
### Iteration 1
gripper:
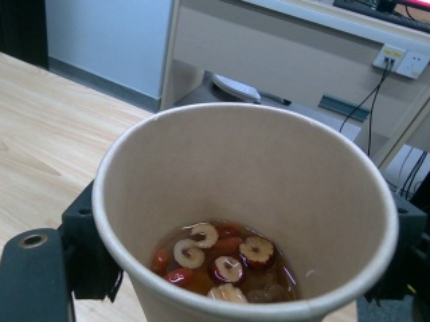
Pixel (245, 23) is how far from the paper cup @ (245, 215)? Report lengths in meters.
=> About 1.32 m apart.
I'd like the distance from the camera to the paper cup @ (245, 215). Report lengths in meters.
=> The paper cup @ (245, 215) sits about 0.13 m away.
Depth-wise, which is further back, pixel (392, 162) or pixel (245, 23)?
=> That would be pixel (392, 162).

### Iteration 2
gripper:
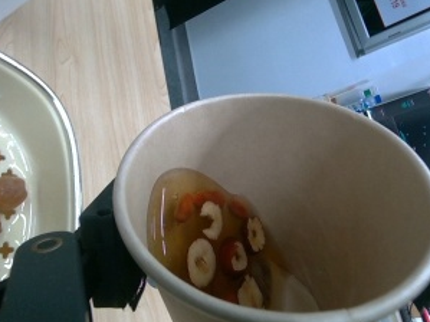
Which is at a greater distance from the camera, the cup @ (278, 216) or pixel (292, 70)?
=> Pixel (292, 70) is the more distant one.
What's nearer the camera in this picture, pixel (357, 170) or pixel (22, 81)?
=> Pixel (357, 170) is nearer.
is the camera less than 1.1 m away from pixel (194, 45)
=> no
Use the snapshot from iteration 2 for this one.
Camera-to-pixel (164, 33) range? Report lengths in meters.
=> I'd say 1.72 m.

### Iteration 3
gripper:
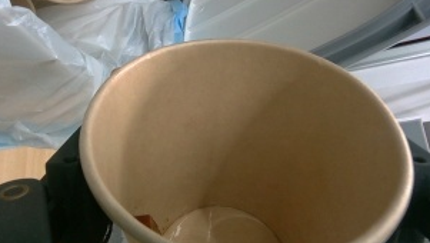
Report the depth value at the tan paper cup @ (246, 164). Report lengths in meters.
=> The depth is 0.14 m.
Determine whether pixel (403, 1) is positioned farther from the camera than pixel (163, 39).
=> no
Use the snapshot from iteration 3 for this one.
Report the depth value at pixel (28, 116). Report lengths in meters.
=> That's 0.15 m.
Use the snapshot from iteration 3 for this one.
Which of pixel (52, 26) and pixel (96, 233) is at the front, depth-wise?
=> It looks like pixel (96, 233) is nearer.
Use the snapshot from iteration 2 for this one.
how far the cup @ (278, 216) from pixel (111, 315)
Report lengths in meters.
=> Roughly 0.25 m.
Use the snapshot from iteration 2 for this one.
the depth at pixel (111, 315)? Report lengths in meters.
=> Somewhere near 0.31 m.
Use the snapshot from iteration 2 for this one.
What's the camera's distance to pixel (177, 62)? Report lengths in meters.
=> About 1.76 m.
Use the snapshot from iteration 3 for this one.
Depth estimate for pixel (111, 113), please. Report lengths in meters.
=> 0.08 m, roughly.
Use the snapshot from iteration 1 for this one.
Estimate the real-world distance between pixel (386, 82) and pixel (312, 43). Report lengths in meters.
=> Estimated: 0.34 m.
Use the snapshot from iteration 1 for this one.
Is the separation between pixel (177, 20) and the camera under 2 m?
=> yes
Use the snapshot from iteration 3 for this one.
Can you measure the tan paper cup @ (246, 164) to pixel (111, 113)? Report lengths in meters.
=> Roughly 0.08 m.
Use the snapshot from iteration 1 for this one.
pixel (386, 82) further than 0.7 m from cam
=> yes
